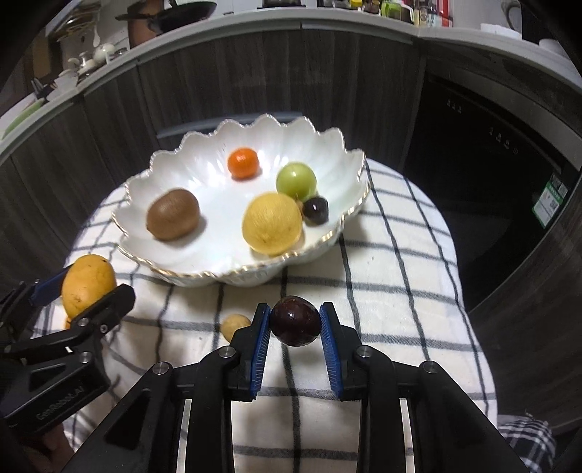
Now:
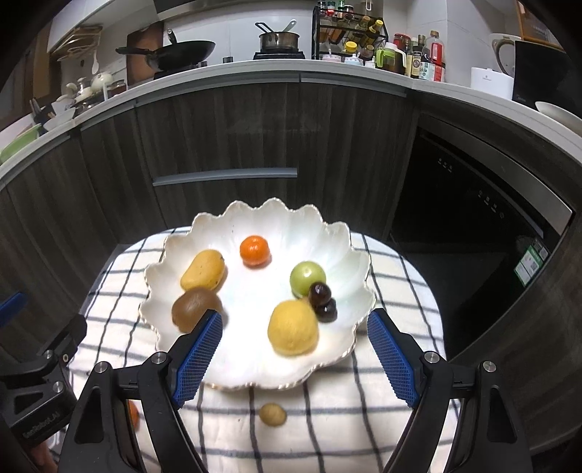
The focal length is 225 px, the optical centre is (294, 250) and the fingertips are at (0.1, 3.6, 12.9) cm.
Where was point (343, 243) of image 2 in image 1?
[336, 148]
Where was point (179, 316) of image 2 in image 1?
[153, 220]
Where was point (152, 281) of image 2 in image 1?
[133, 193]
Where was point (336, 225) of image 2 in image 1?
[329, 132]
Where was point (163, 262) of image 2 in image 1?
[148, 178]
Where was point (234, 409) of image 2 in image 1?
[196, 324]
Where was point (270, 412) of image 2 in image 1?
[233, 323]
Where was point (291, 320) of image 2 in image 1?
[266, 205]
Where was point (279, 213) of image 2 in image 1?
[272, 130]
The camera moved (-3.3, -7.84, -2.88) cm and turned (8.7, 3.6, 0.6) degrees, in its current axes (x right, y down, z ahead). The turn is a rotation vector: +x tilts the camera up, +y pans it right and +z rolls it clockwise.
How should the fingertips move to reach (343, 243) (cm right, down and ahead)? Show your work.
Same point in image 1: (336, 148)
Lens distortion: too large to triangulate
Depth by eye: about 30.8 cm
Right of the camera: about 6.8 cm
Down from the camera: about -1.1 cm
From the fingertips = (right, down, depth) - fingertips = (6.8, -1.1, 30.8) - (0.1, 3.6, 12.9) = (6.7, -4.7, 17.9) cm
Between the fingers? no
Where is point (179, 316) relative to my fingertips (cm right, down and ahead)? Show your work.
Same point in image 1: (153, 220)
Lens distortion: too large to triangulate
Depth by eye: about 22.3 cm
Right of the camera: about -13.0 cm
Down from the camera: about 7.4 cm
From the fingertips = (right, down, depth) - fingertips = (-13.0, 7.4, 22.3) - (0.1, 3.6, 12.9) = (-13.1, 3.8, 9.4) cm
Between the fingers? no
